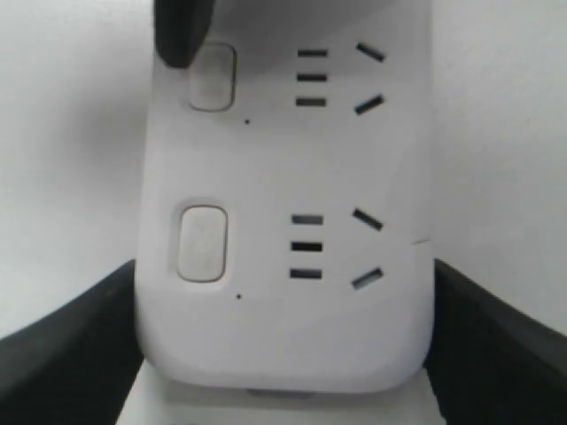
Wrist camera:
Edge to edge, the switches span 1.2 centimetres.
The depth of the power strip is 10.0 centimetres.
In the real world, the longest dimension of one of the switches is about 1.7 centimetres.
